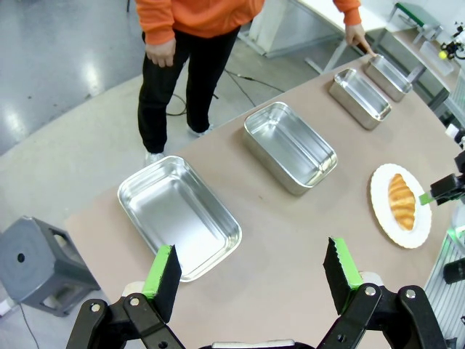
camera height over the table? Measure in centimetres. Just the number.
43.1
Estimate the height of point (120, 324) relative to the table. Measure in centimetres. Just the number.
32.0
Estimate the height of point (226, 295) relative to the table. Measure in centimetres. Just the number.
0.0
